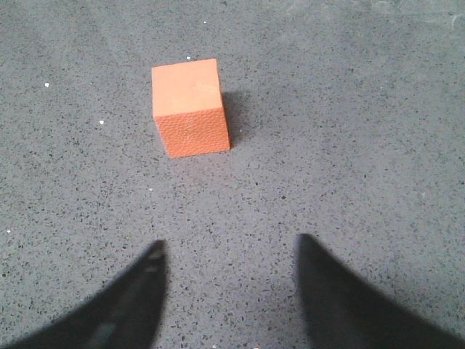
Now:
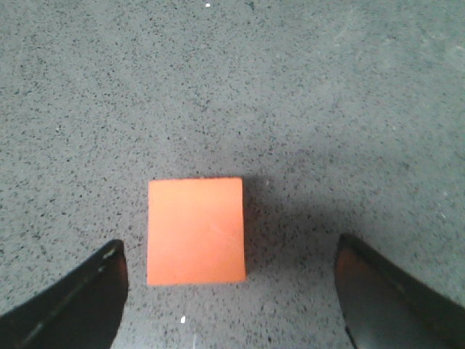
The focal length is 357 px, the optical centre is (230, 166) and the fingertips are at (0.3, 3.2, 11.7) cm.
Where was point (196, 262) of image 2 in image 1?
[186, 101]
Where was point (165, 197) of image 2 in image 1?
[163, 73]
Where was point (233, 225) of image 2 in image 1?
[211, 81]
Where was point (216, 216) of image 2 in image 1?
[199, 78]
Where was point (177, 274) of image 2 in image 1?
[174, 108]
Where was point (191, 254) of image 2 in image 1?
[183, 98]
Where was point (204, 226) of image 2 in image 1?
[191, 84]
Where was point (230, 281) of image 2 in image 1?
[211, 108]
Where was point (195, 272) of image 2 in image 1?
[186, 106]
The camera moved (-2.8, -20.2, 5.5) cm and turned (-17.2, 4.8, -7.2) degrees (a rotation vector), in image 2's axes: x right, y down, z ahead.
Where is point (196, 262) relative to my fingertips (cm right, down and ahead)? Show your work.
Match in image 1: (186, 101)
Lens distortion: small
Corrected for the turn = (186, 101) rotated by (17.2, -4.8, 7.2) degrees = (165, -30)
Disparity in y = -30 - 262 = -292 px
Pixels from centre = -30 - 166 = -196 px
Depth = (focal length × move down - pixels from centre × move ahead) / disparity = (357 × (-20.2) - (-196) × 5.5) / (-292) = (-7211.4 - (-1078)) / (-292) = -6133.4 / (-292) = 21.0 cm
Right of the camera = (x - centre x) × depth / focal length = (196 - 230) × 21.0 / 357 = -2.0 cm
Down from the camera = (y - centre y) × depth / focal length = (262 - 166) × 21.0 / 357 = 5.6 cm
Offset = (right, down, depth) - fingertips = (-2.0, 5.6, 21.0) - (0.3, 3.2, 11.7) = (-2.3, 2.4, 9.3) cm
Between the fingers? no
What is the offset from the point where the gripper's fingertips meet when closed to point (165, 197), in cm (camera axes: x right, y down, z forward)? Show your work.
Match in image 1: (163, 73)
Lens distortion: small
Corrected for the turn = (163, 73) rotated by (17.2, -4.8, 7.2) degrees = (141, -70)
Disparity in y = -70 - 197 = -267 px
Pixels from centre = -70 - 166 = -236 px
Depth = (focal length × move down - pixels from centre × move ahead) / disparity = (357 × (-20.2) - (-236) × 5.5) / (-267) = (-7211.4 - (-1298)) / (-267) = -5913.4 / (-267) = 22.1 cm
Right of the camera = (x - centre x) × depth / focal length = (165 - 230) × 22.1 / 357 = -4.0 cm
Down from the camera = (y - centre y) × depth / focal length = (197 - 166) × 22.1 / 357 = 1.9 cm
Offset = (right, down, depth) - fingertips = (-4.0, 1.9, 22.1) - (0.3, 3.2, 11.7) = (-4.3, -1.3, 10.4) cm
Between the fingers? no
